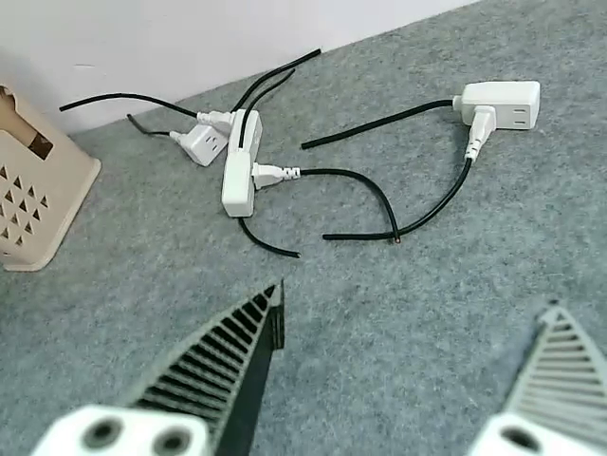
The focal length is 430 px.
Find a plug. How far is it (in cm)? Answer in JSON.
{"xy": [513, 99], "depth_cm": 28.5}
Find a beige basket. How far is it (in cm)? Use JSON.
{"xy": [47, 180], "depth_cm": 42.7}
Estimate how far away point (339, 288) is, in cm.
28.6
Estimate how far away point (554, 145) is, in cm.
28.6
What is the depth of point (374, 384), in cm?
24.4
